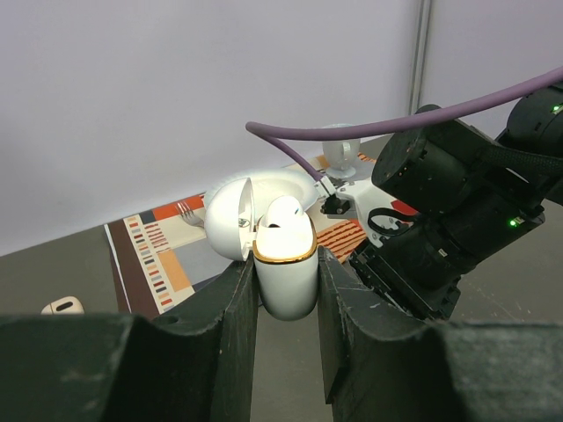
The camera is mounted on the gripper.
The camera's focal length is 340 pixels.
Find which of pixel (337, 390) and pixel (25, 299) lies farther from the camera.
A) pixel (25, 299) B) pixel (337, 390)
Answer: A
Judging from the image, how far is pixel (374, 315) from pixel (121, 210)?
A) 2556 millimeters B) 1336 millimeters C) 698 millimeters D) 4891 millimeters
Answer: C
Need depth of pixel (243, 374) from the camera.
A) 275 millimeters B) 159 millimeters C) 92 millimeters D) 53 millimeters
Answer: C
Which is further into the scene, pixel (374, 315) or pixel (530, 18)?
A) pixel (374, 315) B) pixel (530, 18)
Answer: B
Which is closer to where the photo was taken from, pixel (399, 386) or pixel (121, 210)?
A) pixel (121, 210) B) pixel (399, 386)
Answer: B
